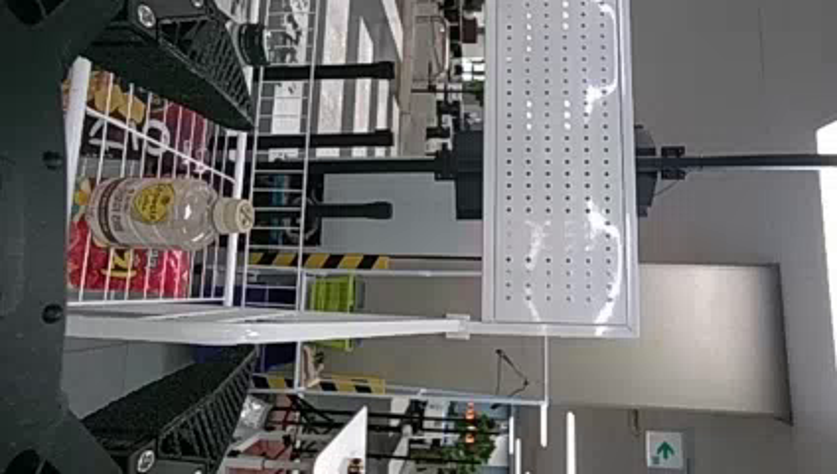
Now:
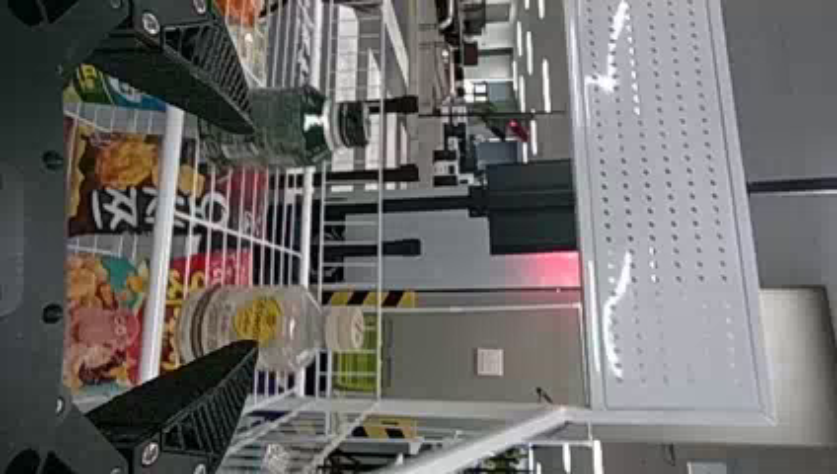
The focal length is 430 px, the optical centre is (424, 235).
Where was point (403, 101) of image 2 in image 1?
[384, 66]
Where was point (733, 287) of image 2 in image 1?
[615, 219]
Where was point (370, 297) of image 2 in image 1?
[345, 260]
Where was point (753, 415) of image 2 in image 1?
[619, 329]
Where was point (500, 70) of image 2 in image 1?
hidden
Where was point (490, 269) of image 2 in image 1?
[457, 235]
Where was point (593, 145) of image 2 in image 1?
[502, 88]
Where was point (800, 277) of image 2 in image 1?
[759, 256]
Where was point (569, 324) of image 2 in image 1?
hidden
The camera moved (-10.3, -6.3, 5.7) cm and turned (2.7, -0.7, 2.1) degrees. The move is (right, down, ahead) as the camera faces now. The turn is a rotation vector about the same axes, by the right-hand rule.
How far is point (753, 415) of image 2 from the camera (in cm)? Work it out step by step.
Match in image 1: (619, 329)
Lens distortion: small
With the camera's turn undone = (619, 329) rotated by (-2.7, 0.7, -2.1) degrees = (631, 344)
Disparity in x = 631 - 753 = -122 px
Pixels from centre = 631 - 424 = 207 px
Depth = (focal length * move right - pixels from centre * move ahead) / disparity = (430 * (-10.3) - 207 * 5.7) / (-122) = (-4429 - 1179.9) / (-122) = -5608.9 / (-122) = 46.0 cm
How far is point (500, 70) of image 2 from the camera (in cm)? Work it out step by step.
Match in image 1: hidden, so can't triangulate
Estimated depth ~ 938.2 cm
